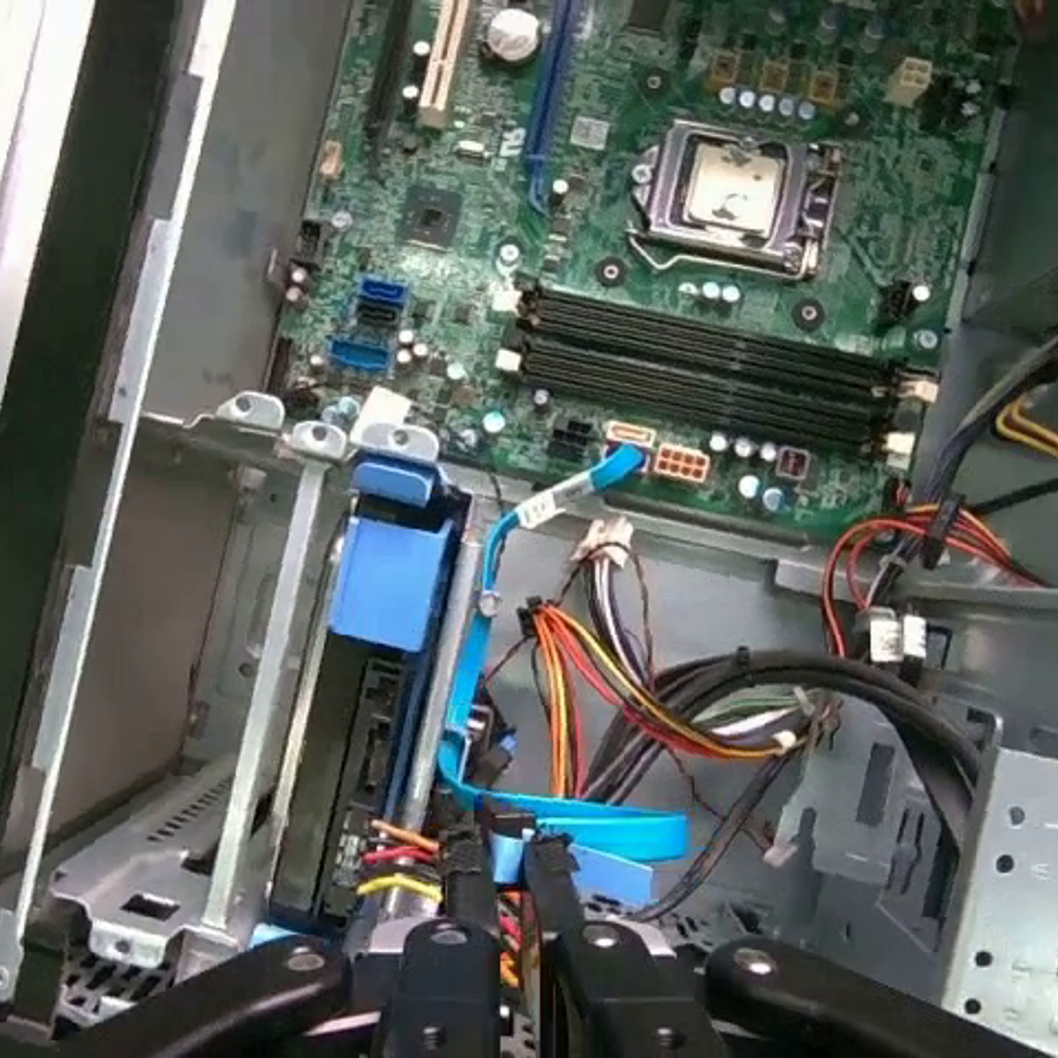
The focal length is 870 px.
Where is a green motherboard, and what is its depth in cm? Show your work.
Location: (671, 219)
Edges: (323, 149), (957, 282)
Size in pixels = √((957 − 323)² + (282 − 149)²) = 648 px
Physical size ≈ 25.6 cm
Depth = focal length × physical size / size in pixels = 870 × 25.6 / 648 = 34.4 cm
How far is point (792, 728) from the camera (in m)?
0.287
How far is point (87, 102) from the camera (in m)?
0.196
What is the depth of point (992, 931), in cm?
19.1
